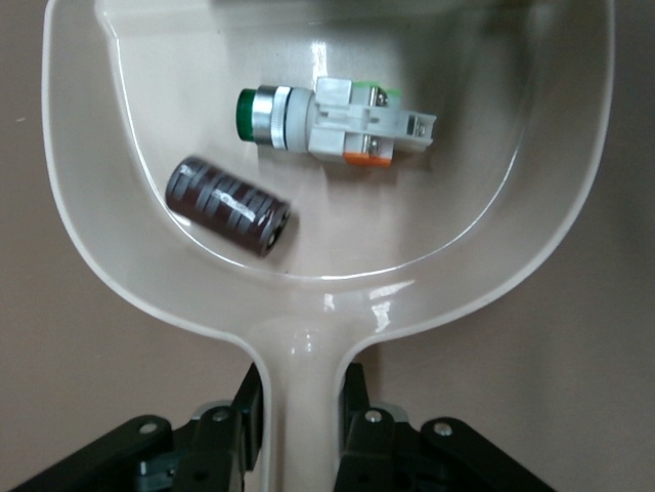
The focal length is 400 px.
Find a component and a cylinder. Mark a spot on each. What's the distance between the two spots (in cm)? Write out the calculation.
Component: pixel (338, 123), depth: about 18.0 cm
Cylinder: pixel (227, 205), depth: about 19.1 cm
Gap in the image plane: about 6.4 cm
Depth gap = 19.1 - 18.0 = 1.1 cm
Total distance = sqrt(gap in the image plane^2 + depth gap^2) = sqrt(6.4^2 + 1.1^2) = 6.5 cm
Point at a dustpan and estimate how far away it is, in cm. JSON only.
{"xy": [480, 236], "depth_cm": 19.0}
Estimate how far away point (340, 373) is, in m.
0.147
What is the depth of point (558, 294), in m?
0.190
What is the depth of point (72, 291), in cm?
21.8
